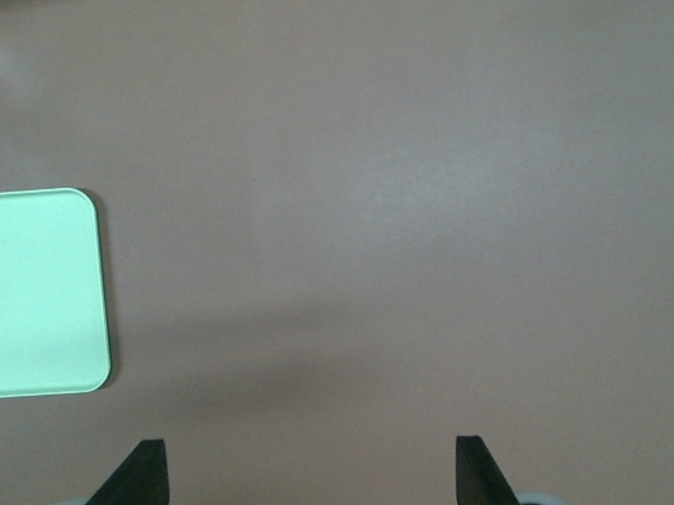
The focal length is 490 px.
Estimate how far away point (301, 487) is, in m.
0.651
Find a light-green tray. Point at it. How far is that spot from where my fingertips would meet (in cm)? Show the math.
Where the fingertips would meet: at (312, 444), depth ~ 16.4 cm
Light-green tray: at (20, 320), depth ~ 63.7 cm
Forward = object depth - fingertip depth = 63.7 - 16.4 = 47.3 cm
Right of the fingertips ~ -41.3 cm
Down from the fingertips ~ 1.2 cm
Straight-line distance = sqrt(forward**2 + right**2 + down**2) = sqrt(47.3**2 + (-41.3)**2 + 1.2**2) = 62.8 cm
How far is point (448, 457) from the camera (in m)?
0.646
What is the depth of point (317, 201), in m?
0.631
